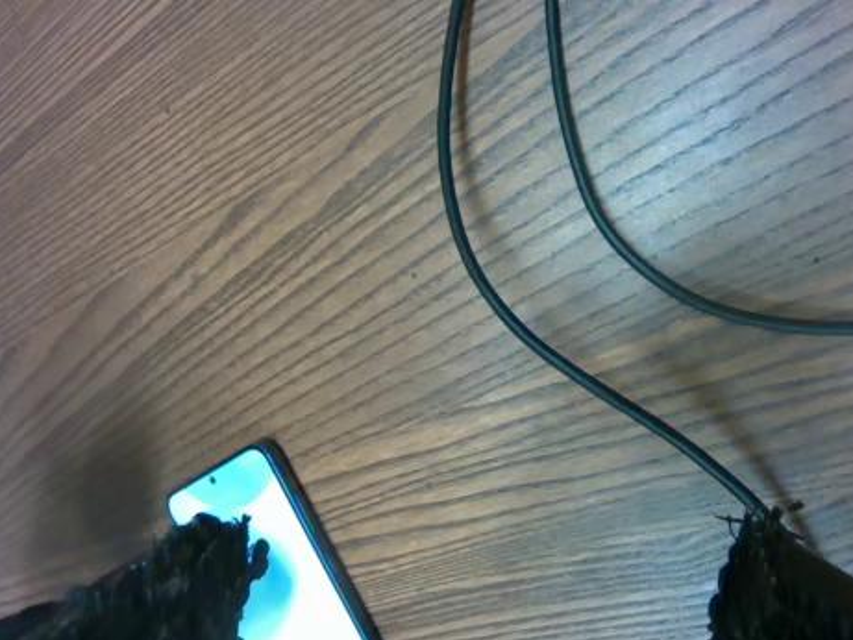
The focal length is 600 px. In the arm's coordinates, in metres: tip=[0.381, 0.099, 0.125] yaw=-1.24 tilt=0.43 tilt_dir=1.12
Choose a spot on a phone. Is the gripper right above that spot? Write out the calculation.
Phone: pixel (306, 626)
Going straight down, the gripper lands at: (604, 384)
Offset right in the image: about -0.132 m
Offset up in the image: about -0.123 m
Image right, in the arm's axes = (cos(yaw), sin(yaw)) = (cos(-1.24), sin(-1.24)) = (0.325, -0.946)
Image up, in the arm's axes = (-sin(yaw), cos(yaw)) = (0.946, 0.325)
Move = offset right * image right + offset up * image up = -0.132 * (0.325, -0.946) + (-0.123) * (0.946, 0.325) = (-0.159, 0.085) m
Target = tip + move = (0.381, 0.099) + (-0.159, 0.085) = (0.222, 0.184) m
Distance to move = sqrt((-0.159)^2 + 0.085^2) = 0.180 m
Lined up (within 0.02 m)? 0.180 >= 0.02, so no
